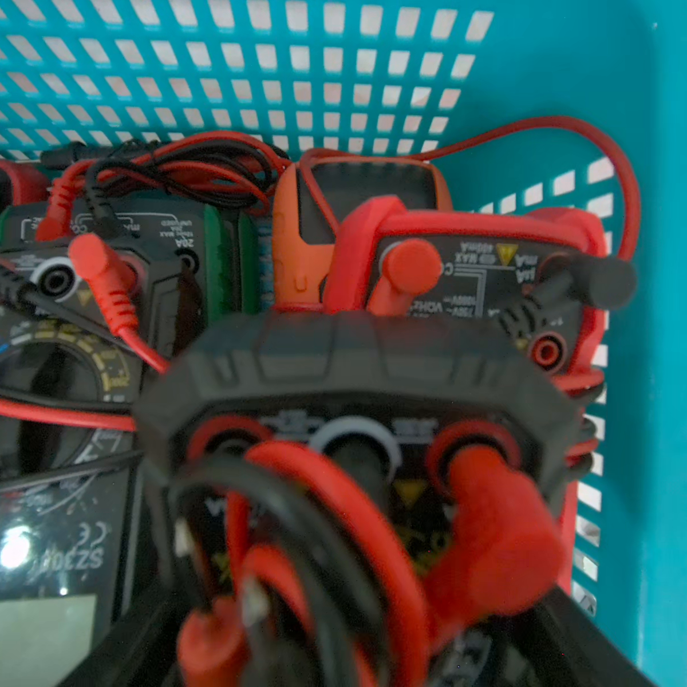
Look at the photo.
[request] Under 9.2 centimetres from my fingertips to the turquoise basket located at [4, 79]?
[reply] No
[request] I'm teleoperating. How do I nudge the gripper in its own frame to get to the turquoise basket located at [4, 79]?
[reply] 11.8 centimetres left, 10.3 centimetres up, 9.0 centimetres forward
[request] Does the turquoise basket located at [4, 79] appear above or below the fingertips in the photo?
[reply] Above
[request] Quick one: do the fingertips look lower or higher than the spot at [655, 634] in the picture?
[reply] Higher
